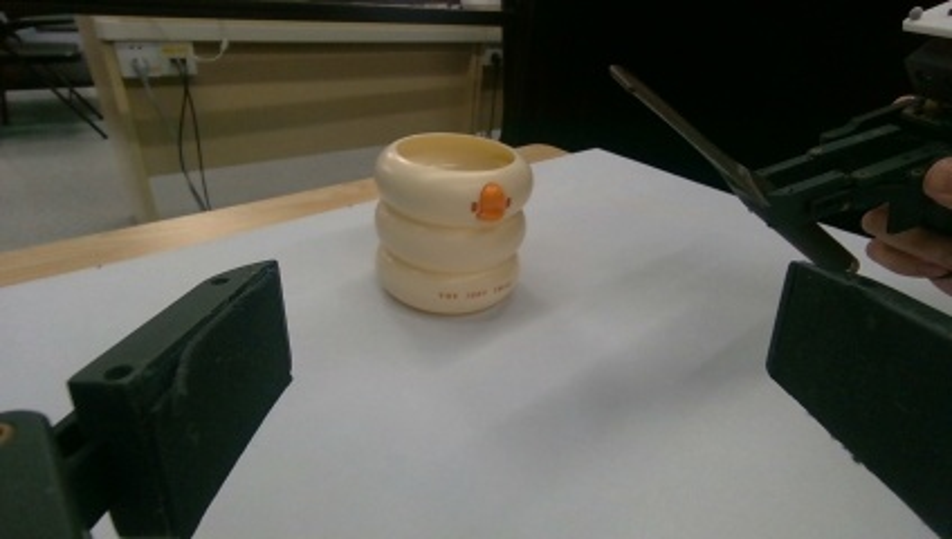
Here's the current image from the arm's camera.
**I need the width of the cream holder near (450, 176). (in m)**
roughly 0.097 m

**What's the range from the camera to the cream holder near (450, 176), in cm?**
roughly 28.1 cm

